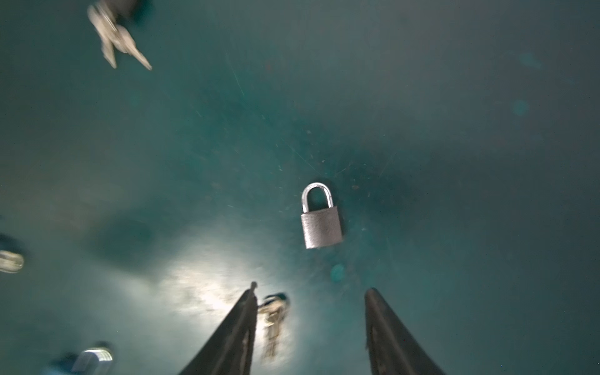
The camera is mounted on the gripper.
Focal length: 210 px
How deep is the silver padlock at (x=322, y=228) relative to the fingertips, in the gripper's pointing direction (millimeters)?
Around 82 millimeters forward.
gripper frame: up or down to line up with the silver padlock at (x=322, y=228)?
Move down.
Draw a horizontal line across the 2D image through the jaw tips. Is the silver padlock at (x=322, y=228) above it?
Yes.
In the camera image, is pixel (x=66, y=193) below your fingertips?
No.
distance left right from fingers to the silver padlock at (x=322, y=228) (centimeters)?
Looks like 1.1 centimeters to the right.
